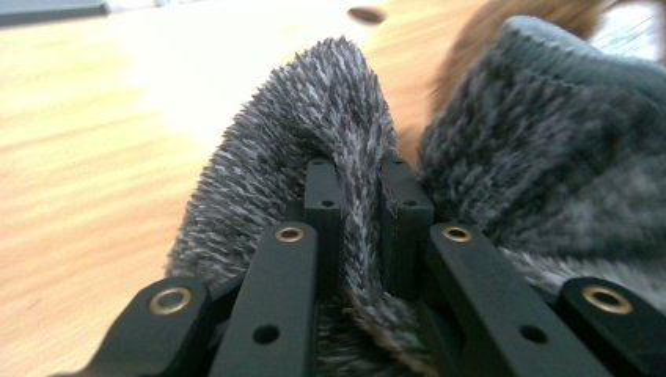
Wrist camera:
Input: hey which is further back, point 418,362 or point 124,280
Output: point 124,280
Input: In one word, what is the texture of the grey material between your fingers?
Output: Fuzzy
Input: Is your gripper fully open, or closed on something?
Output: Closed on grey material
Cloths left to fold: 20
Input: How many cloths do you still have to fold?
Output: I still have 20 cloths left to fold.
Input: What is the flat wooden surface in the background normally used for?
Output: It looks like a tabletop, which is normally used for putting things on or working at.
Input: Please report the distance between the lens and point 186,344. Measure in metres. Digits only.
Output: 0.051
Input: Which is closer to the camera if you compare point 123,126 and point 635,77?
Output: point 635,77
Input: Which is farther out, the spot seen at 330,101 or point 434,343?
Output: spot seen at 330,101
